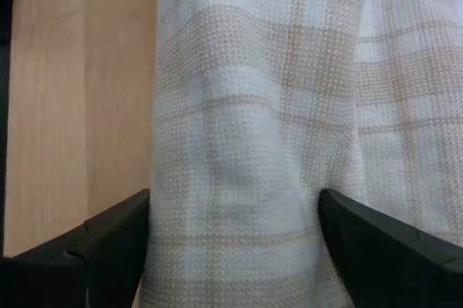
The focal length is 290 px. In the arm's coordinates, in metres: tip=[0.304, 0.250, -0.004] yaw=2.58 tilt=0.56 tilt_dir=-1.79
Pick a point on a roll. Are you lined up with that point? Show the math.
Roll: at (235, 168)
Where the gripper would land: (241, 200)
Error right in the image ≈ 0.001 m
Error up in the image ≈ 0.010 m
Image right, in the arm's axes = (cos(yaw), sin(yaw)) = (cos(2.58), sin(2.58)) = (-0.846, 0.533)
Image up, in the arm's axes = (-sin(yaw), cos(yaw)) = (-0.533, -0.846)
Move = error right × image right + error up × image up = 0.001 × (-0.846, 0.533) + 0.010 × (-0.533, -0.846) = (-0.006, -0.008) m
New position = tip + move = (0.304, 0.250) + (-0.006, -0.008) = (0.298, 0.242) m
Distance to move = √((-0.006)² + (-0.008)²) = 0.010 m
Lined up (within 0.02 m)? 0.010 < 0.02, so yes
